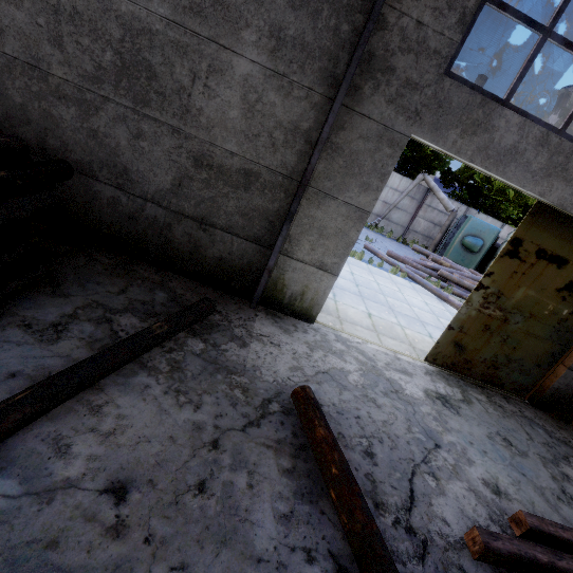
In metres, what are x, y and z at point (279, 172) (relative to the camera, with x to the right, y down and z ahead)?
(-0.12, -1.94, 5.82)

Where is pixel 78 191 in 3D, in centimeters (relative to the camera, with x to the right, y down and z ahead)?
(-365, -166, 603)

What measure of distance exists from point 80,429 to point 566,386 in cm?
938

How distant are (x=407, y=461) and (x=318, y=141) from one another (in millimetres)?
4910

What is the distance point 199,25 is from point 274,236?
3.30 m

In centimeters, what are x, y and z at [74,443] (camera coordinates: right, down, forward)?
(-195, 145, 312)

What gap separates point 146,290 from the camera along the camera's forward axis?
18.9 feet

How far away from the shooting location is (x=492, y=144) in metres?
5.57

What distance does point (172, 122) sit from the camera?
5.55 metres

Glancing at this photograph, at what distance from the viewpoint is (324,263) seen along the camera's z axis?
6.47m

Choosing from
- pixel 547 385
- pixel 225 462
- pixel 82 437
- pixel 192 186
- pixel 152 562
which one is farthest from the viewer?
pixel 547 385

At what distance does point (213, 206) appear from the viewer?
6081 millimetres

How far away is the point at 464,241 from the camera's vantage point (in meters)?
19.0

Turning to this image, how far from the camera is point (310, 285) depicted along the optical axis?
6.66m

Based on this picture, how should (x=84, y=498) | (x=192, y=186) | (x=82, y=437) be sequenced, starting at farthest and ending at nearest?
1. (x=192, y=186)
2. (x=82, y=437)
3. (x=84, y=498)

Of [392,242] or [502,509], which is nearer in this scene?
[502,509]

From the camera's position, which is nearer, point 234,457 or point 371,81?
point 234,457

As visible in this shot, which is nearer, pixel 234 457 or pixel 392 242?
pixel 234 457

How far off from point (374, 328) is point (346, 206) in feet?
11.8

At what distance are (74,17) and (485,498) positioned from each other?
353 inches

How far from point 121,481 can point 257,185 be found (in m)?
4.65

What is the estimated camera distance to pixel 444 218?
22.7 meters

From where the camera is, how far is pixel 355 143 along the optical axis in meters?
5.61
